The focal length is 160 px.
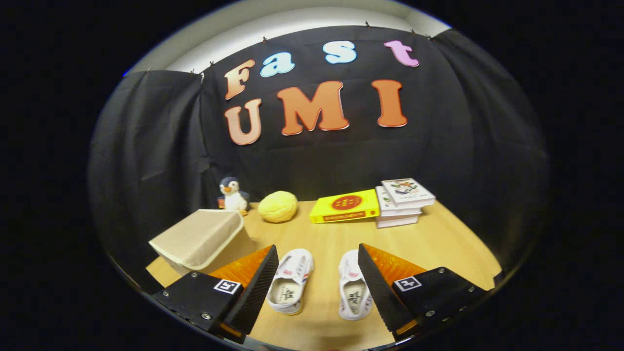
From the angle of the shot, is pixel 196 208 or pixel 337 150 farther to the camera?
pixel 196 208

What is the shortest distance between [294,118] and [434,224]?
34.45 inches

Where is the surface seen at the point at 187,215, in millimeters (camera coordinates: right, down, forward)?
(-975, 289, 882)

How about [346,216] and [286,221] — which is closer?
[346,216]

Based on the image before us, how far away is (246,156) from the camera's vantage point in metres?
0.951

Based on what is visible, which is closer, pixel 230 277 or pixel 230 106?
pixel 230 277

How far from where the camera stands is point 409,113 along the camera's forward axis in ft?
2.207

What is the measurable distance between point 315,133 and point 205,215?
676 mm

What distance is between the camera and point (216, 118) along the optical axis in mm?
921

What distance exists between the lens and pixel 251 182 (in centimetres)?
100.2

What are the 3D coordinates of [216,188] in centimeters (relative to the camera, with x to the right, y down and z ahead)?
(-78.8, 6.0, 107.2)

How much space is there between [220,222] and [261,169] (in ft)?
2.122

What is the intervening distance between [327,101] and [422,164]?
64.7cm

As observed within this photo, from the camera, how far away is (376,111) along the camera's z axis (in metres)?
0.711

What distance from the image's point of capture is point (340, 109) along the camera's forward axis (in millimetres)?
740

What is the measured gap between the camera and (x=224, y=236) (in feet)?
1.086

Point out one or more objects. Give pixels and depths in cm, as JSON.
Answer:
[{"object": "table", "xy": [438, 244], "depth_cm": 34.5}, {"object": "storage box", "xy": [202, 239], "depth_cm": 26.5}, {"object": "penguin toy", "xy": [233, 195], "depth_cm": 72.1}]

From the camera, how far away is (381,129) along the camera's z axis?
0.742 metres
